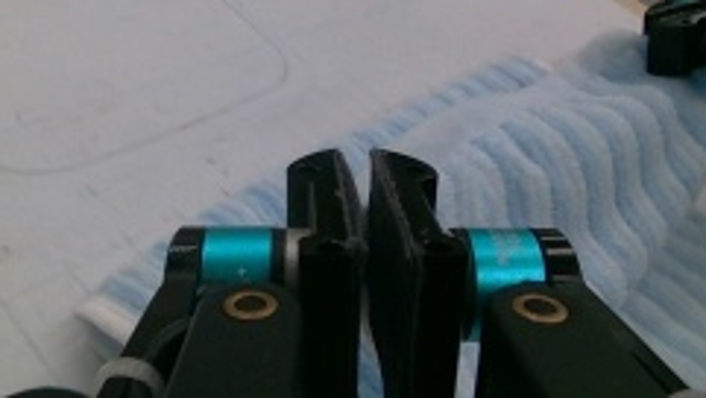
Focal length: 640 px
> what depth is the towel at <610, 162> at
approximately 21.3 centimetres
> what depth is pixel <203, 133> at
approximately 23.0 centimetres
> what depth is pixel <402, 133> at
approximately 27.1 centimetres
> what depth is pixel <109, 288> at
approximately 17.1 centimetres
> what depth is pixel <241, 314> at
approximately 6.8 centimetres
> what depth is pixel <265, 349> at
approximately 6.3 centimetres
